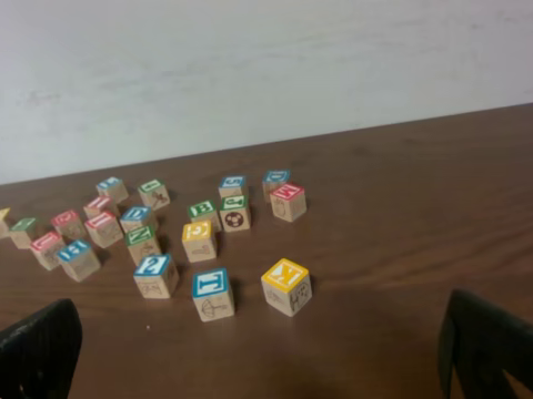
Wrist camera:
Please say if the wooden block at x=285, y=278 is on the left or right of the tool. Right, that's it.
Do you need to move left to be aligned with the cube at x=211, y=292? Yes.
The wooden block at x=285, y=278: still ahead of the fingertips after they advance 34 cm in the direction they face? No.
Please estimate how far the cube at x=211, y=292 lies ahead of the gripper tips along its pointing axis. About 16.6 cm.
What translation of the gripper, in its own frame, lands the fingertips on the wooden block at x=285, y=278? You'd move 2.5 cm right, 11.1 cm down and 16.9 cm forward.
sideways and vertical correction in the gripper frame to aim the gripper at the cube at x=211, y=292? The in-plane displacement from the gripper axis to the cube at x=211, y=292 amounts to 3.6 cm left and 12.3 cm down.
